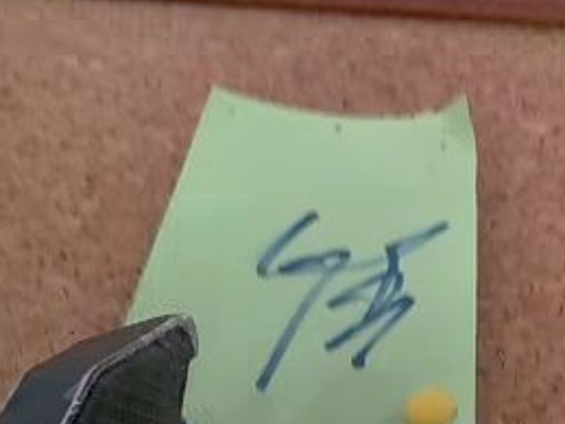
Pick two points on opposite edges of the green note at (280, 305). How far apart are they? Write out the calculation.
True size ≈ 5.4 cm
Endpoints: (134, 303), (476, 309)
Size in pixels = √((476 - 134)² + (309 - 303)²) = 342 px
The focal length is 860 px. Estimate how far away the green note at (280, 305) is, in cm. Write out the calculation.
Depth = focal length × true size / size in pixels = 860 × 5.4 / 342 = 13.6 cm
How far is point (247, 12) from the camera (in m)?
0.187
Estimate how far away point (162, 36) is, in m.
0.182
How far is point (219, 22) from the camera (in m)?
0.185
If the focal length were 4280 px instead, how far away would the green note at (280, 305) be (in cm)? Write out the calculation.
Depth = focal length × true size / size in pixels = 4280 × 5.4 / 342 = 67.6 cm
